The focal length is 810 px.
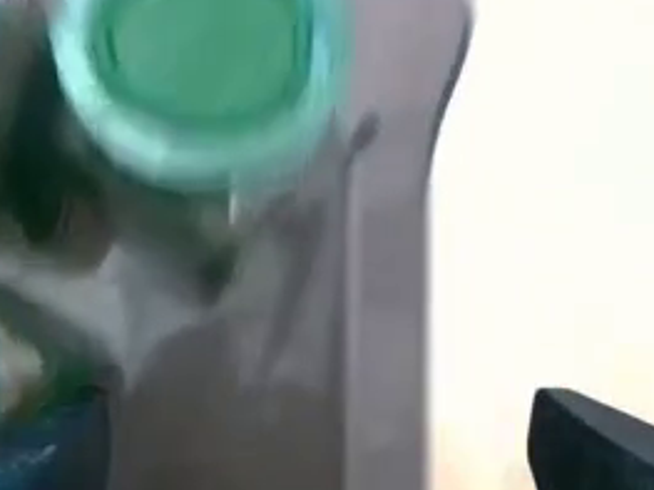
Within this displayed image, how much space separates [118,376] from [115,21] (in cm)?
12.7

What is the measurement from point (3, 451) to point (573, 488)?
0.065 meters

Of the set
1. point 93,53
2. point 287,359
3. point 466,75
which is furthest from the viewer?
point 466,75

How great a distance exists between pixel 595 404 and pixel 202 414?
0.139 m

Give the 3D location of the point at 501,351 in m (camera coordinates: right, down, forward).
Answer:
(0.049, 0.031, 0.237)

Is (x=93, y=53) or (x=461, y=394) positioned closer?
(x=93, y=53)

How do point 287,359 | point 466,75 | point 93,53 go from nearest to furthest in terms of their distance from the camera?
1. point 93,53
2. point 287,359
3. point 466,75

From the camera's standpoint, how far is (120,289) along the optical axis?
0.725 ft

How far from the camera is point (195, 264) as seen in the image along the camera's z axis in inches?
8.86

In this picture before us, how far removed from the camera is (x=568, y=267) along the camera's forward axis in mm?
244

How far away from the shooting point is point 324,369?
228 millimetres

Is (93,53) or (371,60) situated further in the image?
(371,60)

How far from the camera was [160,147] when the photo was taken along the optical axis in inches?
4.46

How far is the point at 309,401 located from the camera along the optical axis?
226 millimetres

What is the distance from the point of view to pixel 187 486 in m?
0.217

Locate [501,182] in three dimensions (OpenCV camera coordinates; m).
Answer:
(0.050, -0.018, 0.244)

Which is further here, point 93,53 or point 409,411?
point 409,411

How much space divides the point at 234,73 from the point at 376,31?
5.34 inches

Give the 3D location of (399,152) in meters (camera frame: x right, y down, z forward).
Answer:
(0.020, -0.026, 0.240)

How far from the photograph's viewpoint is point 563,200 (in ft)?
0.809

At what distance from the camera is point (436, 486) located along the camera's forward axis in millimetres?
229

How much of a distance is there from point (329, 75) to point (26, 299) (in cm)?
13.6

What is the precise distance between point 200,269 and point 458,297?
0.244 feet
